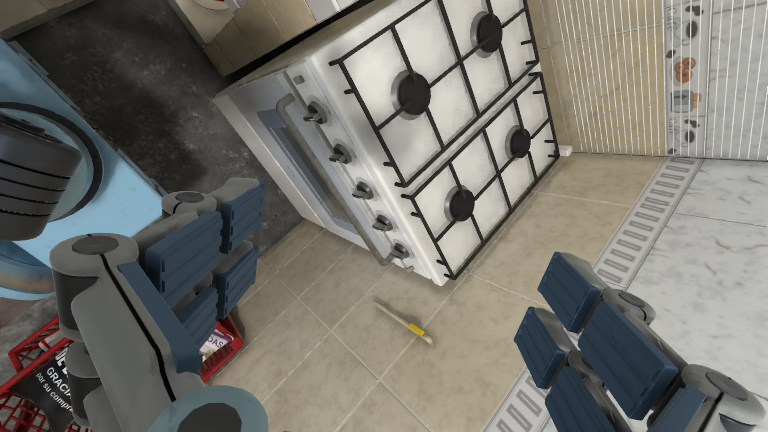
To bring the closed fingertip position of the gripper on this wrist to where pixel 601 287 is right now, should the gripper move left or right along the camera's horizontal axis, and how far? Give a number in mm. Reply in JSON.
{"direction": "right", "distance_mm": 68}

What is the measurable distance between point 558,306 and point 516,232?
0.84 metres

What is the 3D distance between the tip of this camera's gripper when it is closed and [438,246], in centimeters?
61.0

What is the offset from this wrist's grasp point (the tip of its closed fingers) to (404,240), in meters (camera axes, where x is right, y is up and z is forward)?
(0.042, -0.036, 0.653)

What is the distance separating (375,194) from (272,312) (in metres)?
0.66

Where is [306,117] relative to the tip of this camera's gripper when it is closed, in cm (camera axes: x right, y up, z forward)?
(-15.2, 20.7, 49.7)

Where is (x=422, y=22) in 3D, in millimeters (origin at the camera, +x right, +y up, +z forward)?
(73, 366, 646)

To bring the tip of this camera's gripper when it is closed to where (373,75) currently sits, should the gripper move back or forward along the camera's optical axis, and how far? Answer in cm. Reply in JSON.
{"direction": "forward", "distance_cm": 46.0}

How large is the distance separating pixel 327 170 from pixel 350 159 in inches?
6.73

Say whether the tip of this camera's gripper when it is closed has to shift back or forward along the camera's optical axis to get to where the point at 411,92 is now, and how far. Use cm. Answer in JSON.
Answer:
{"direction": "forward", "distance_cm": 49.0}

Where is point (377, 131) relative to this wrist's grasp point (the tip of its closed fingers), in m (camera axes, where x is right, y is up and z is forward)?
(-0.018, 0.169, 0.446)

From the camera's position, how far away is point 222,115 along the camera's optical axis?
1.30m

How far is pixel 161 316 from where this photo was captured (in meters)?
0.06

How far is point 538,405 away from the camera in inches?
23.12

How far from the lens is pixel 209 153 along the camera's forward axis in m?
1.30

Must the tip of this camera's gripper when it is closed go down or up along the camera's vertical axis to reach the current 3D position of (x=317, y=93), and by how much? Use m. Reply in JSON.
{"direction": "up", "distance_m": 0.240}

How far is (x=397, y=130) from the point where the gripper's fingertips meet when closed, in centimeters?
54.8

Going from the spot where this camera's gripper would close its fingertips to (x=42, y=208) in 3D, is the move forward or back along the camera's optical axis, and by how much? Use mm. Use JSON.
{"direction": "forward", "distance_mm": 295}

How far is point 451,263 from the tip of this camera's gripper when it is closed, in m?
0.71

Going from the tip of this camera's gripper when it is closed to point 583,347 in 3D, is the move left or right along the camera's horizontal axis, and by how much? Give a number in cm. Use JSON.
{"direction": "right", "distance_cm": 5.9}
